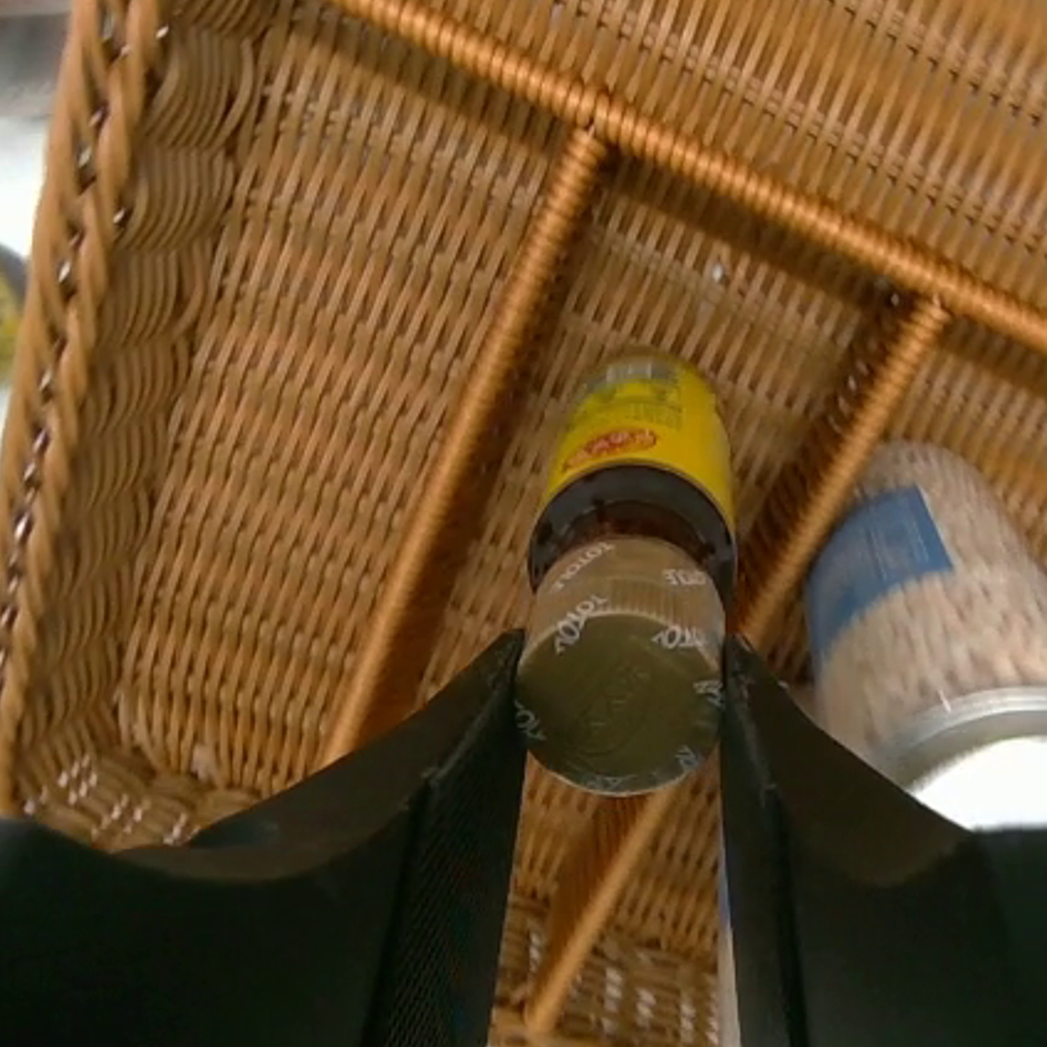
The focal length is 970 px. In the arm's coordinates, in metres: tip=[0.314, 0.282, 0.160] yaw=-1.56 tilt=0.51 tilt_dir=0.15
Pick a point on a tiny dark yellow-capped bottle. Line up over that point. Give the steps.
Tiny dark yellow-capped bottle: pixel (629, 550)
Where the gripper would land: (625, 654)
Offset right in the picture ≈ 0.000 m
Offset up in the picture ≈ 0.016 m
Picture right, in the arm's axes = (cos(yaw), sin(yaw)) = (cos(-1.56), sin(-1.56)) = (0.011, -1.000)
Picture up, in the arm's axes = (-sin(yaw), cos(yaw)) = (1.000, 0.011)
Move = offset right · picture right + offset up · picture up = 0.000 · (0.011, -1.000) + 0.016 · (1.000, 0.011) = (0.016, 0.000) m
New position = tip + move = (0.314, 0.282) + (0.016, 0.000) = (0.330, 0.282) m
Length of the move = √(0.016² + 0.000²) = 0.016 m
Lined up already (within 0.02 m)? 0.016 < 0.02, so yes
